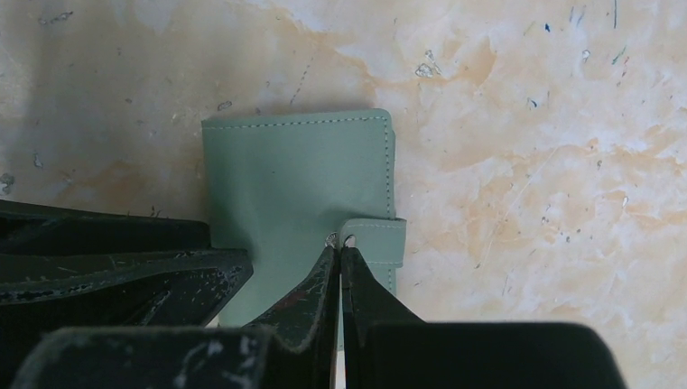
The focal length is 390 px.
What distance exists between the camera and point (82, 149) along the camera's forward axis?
0.493ft

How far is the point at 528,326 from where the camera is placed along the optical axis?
0.033 meters

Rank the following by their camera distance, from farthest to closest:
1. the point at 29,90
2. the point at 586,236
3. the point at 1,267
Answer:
the point at 586,236 > the point at 29,90 > the point at 1,267

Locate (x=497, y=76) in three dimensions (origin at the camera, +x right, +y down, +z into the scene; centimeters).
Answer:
(7.2, -5.5, 17.9)

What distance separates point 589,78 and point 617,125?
32mm

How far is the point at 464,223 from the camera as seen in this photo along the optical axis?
0.632 feet

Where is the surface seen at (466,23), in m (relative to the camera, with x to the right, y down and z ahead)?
(0.054, -0.075, 0.170)

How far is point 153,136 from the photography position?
6.09 inches

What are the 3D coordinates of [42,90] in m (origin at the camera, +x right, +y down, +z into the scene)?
(-0.109, -0.038, 0.143)

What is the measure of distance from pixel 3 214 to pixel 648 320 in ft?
1.050

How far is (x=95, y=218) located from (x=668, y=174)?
27.8cm

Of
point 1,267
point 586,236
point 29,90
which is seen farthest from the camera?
point 586,236

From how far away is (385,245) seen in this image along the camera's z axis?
0.168m

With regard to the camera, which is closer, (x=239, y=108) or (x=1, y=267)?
(x=1, y=267)

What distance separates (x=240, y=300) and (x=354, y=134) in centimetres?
8.5

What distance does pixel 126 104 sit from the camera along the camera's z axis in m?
0.150

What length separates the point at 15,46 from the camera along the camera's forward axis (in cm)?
13.9

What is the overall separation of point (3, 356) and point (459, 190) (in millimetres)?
170

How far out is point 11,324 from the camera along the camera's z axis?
3.40 inches

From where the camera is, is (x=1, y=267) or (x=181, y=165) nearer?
(x=1, y=267)

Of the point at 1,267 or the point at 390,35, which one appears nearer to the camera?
the point at 1,267

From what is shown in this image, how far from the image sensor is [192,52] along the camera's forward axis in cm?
15.1

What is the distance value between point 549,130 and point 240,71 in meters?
0.148
